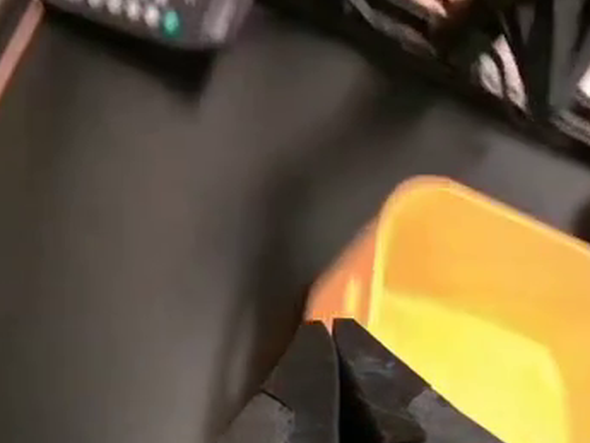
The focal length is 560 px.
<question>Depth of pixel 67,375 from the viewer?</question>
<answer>approximately 33.2 cm</answer>
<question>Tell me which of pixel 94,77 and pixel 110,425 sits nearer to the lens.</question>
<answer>pixel 110,425</answer>
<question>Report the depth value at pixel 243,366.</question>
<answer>approximately 38.0 cm</answer>
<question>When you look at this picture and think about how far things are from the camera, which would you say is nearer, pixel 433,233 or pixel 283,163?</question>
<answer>pixel 433,233</answer>
